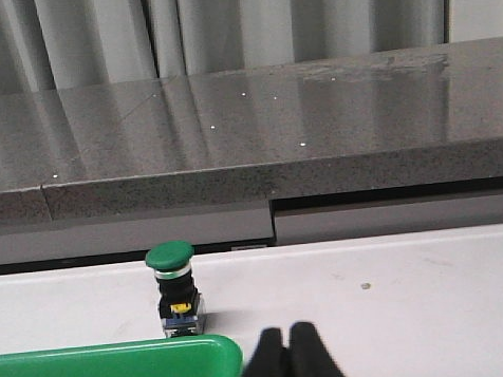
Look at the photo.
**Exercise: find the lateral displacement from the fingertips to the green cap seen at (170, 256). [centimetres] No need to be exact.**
9 cm to the left

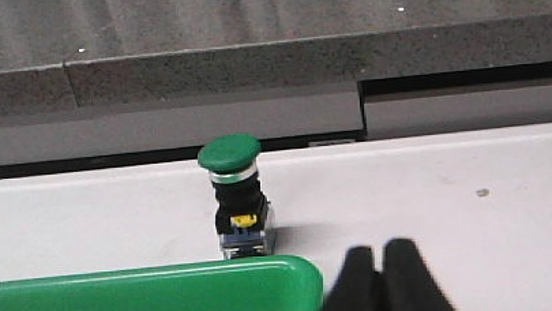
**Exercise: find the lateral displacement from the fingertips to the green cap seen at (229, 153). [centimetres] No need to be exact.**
9 cm to the left

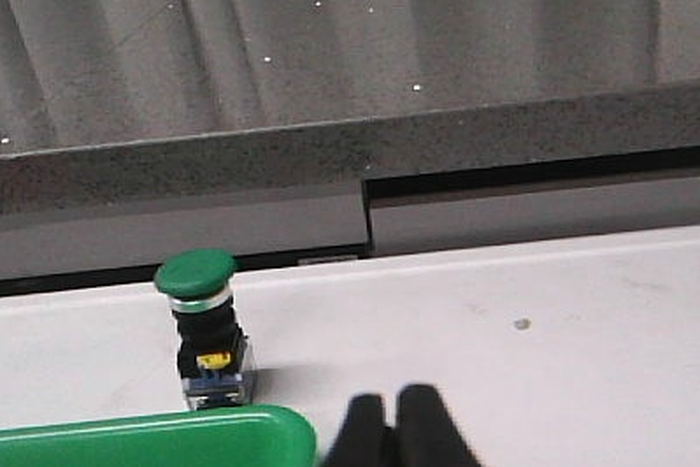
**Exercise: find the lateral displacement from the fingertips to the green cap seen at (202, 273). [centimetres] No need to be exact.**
9 cm to the left

